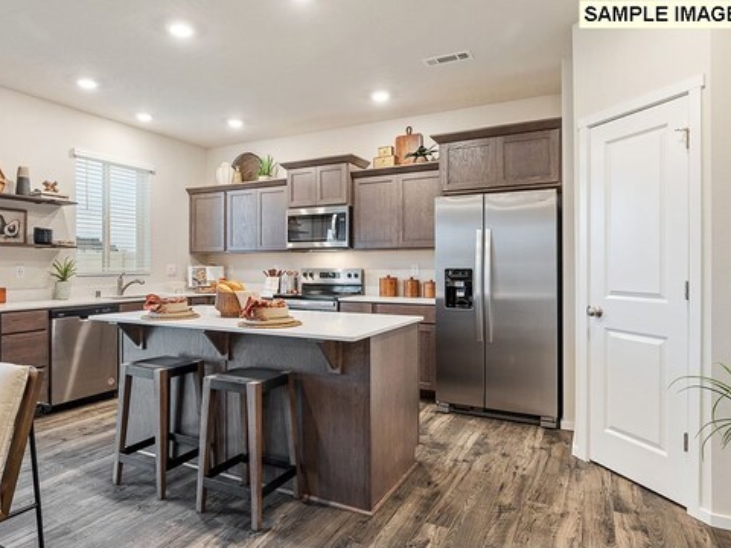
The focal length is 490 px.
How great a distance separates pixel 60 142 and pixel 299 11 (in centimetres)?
299

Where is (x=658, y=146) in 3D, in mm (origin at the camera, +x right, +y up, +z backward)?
(1520, 663, -2678)

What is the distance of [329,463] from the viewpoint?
2.49m

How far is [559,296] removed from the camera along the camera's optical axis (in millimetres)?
3861

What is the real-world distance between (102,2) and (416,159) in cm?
295

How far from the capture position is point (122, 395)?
2659mm

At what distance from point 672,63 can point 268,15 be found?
7.43 feet

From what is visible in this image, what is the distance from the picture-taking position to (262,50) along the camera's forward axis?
354cm

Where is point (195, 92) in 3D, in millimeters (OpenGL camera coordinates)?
(-1537, 1641, -4321)

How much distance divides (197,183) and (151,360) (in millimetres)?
3974

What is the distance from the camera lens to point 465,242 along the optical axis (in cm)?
415

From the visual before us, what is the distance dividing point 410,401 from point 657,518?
130cm

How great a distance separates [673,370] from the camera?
261 cm

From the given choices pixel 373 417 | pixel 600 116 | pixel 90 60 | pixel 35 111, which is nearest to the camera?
pixel 373 417

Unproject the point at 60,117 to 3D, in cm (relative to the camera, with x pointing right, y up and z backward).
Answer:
(-295, 151, -453)

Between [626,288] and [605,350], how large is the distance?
41 cm

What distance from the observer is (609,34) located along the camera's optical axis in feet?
9.70

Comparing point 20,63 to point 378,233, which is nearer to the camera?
point 20,63

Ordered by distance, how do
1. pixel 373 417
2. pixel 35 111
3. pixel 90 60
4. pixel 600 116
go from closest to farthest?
pixel 373 417 < pixel 600 116 < pixel 90 60 < pixel 35 111

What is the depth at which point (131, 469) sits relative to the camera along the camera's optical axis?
2.81 m

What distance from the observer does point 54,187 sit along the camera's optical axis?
435 centimetres

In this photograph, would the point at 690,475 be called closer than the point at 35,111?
Yes
